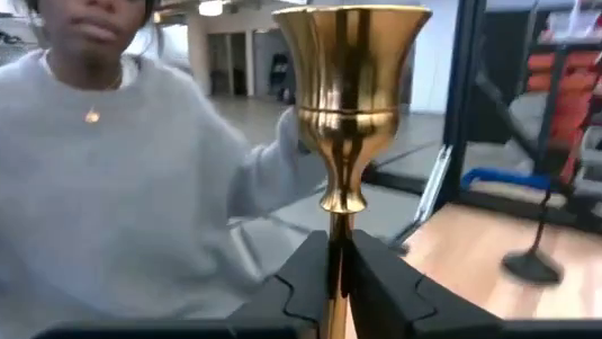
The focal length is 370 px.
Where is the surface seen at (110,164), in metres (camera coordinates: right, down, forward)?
(-0.237, -0.005, 0.450)

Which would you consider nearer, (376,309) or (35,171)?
(376,309)

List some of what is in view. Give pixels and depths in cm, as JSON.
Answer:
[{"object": "grey sweater", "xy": [86, 192], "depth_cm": 43.3}]

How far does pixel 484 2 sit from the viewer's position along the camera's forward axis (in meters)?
0.580

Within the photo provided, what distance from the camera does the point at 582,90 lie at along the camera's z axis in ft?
7.317

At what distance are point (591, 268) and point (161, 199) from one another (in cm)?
57.5

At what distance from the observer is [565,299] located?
1.344 feet

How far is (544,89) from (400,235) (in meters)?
2.455

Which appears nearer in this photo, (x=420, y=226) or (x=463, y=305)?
(x=463, y=305)

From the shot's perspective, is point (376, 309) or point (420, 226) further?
point (420, 226)

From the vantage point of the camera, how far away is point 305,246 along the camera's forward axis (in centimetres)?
9.1

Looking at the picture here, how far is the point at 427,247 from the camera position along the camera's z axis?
53.9 centimetres

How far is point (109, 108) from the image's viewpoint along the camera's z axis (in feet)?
1.504

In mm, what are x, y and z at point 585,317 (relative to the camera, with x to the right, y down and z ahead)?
(303, 157, 379)

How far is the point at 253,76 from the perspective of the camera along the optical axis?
4.742 metres

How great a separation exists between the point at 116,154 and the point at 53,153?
0.219 ft

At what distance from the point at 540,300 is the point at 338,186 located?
1.424 feet

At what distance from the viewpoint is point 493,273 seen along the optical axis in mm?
464
